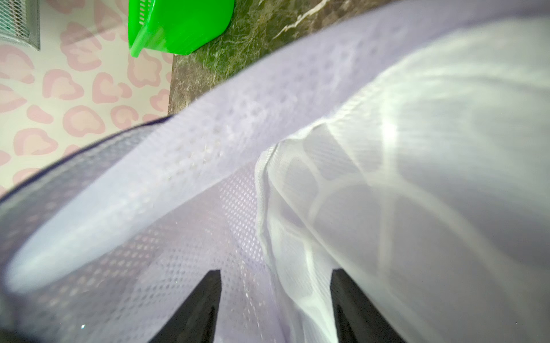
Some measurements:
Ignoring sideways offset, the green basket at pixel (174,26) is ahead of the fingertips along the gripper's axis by 225 millimeters.
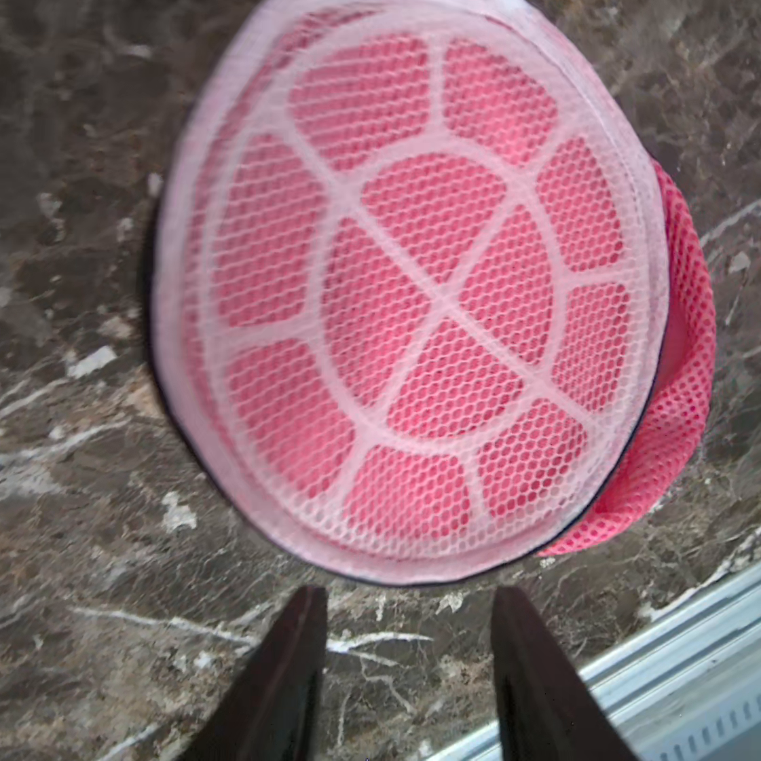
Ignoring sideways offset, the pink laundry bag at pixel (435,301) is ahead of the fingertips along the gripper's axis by 72 millimeters.
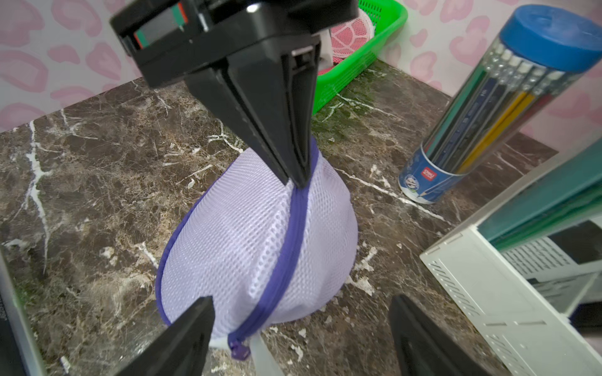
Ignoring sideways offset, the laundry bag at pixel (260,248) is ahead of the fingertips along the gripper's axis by 28 millimeters.
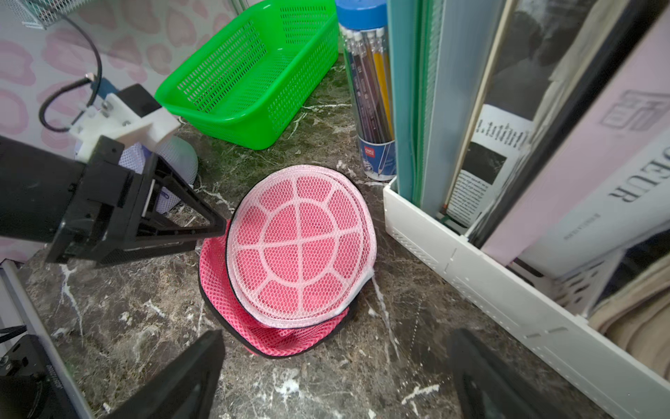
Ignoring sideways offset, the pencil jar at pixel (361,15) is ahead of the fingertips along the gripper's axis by 168 millimeters.
